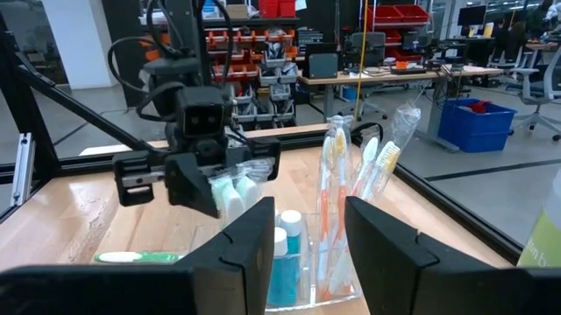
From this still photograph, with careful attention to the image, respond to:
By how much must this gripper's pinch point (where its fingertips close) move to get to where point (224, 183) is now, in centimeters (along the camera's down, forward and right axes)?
(0.0, 10.7, -5.5)

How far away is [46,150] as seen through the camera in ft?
1.964

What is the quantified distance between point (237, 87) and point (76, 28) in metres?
3.857

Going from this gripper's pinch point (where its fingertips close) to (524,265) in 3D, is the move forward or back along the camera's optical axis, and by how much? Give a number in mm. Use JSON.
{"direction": "forward", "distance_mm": 59}

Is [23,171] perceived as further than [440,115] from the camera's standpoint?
No

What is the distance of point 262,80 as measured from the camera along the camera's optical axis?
229.1cm

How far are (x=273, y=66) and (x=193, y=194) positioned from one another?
215.7 centimetres

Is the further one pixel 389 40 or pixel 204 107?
pixel 389 40

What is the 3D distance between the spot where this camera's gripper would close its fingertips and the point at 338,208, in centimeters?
22.6

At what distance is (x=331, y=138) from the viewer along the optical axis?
335 millimetres

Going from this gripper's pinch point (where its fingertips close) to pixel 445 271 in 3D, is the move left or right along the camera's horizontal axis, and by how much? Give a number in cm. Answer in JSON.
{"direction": "right", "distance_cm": 2.1}

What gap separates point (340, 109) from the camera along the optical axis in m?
3.731

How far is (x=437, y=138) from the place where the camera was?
9.851ft

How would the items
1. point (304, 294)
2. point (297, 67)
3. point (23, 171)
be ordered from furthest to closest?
point (297, 67) > point (23, 171) > point (304, 294)

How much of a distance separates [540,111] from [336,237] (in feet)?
14.625

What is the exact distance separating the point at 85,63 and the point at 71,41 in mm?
356

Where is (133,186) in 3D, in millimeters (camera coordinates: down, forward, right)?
(29, 293, -155)

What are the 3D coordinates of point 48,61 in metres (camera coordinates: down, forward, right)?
(-1.593, 4.602, -3.839)

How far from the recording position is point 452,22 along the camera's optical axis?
186.48 inches

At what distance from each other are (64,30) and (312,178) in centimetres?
558.2

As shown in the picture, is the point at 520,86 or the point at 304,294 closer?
the point at 304,294

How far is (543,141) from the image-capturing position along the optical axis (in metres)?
2.968

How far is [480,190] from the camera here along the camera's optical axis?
2128 millimetres

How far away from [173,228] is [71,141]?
339.8 centimetres

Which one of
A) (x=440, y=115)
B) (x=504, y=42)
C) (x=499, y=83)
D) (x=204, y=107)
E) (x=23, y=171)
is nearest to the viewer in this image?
(x=204, y=107)

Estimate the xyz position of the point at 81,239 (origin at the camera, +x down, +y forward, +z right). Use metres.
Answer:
(0.123, 0.427, -0.307)

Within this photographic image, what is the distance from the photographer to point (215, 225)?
0.446 meters
